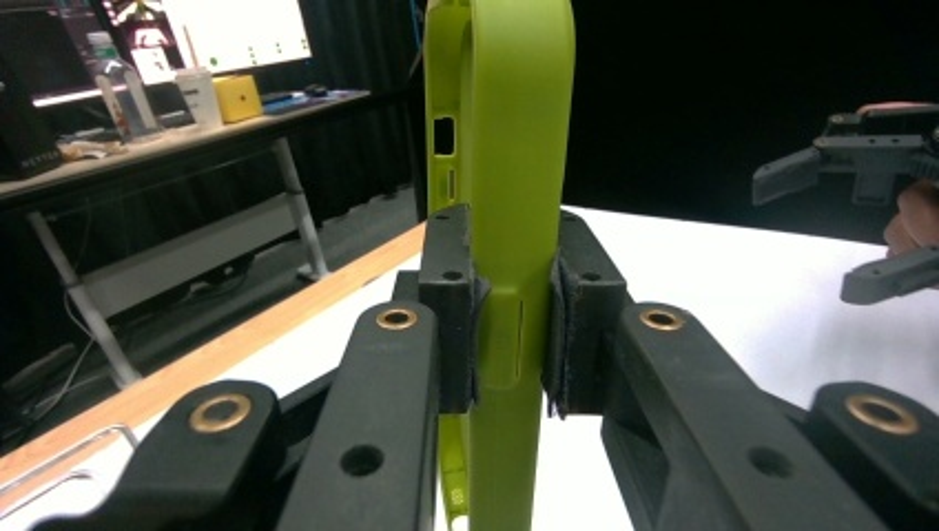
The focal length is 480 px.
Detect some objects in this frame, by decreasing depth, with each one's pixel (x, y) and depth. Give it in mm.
1. computer monitor: [220, 36], 1521 mm
2. computer monitor: [45, 43], 1257 mm
3. yellow box: [238, 96], 1253 mm
4. white cup: [195, 85], 1174 mm
5. clear plastic bottle: [127, 102], 1157 mm

